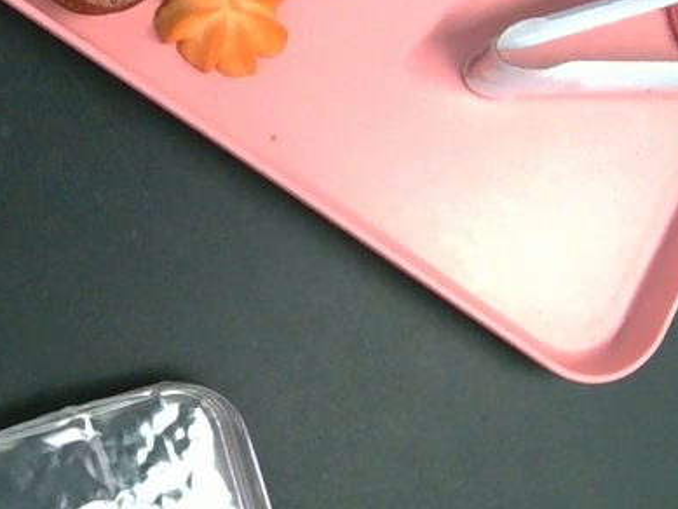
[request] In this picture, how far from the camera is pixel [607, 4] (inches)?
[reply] 10.7 inches from the camera.
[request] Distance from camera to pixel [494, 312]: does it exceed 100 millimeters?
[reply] yep
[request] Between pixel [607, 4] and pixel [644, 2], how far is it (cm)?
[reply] Best guess: 1.4 centimeters.
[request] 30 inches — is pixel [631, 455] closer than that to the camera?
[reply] yep
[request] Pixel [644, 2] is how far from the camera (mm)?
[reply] About 275 millimeters from the camera.
